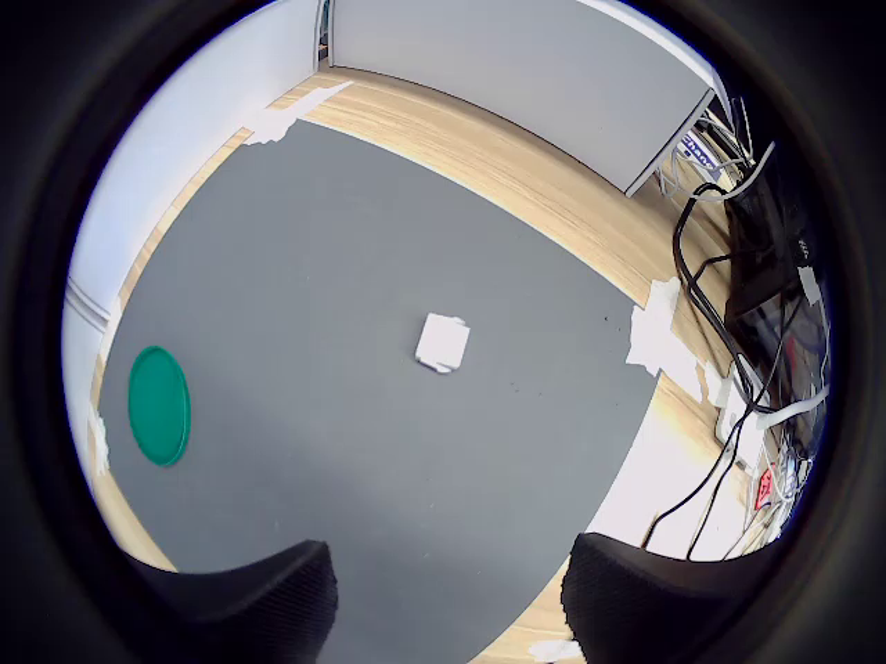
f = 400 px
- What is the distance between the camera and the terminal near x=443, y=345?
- About 21.4 centimeters.
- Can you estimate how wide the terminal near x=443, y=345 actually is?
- It's about 2.5 centimeters across.
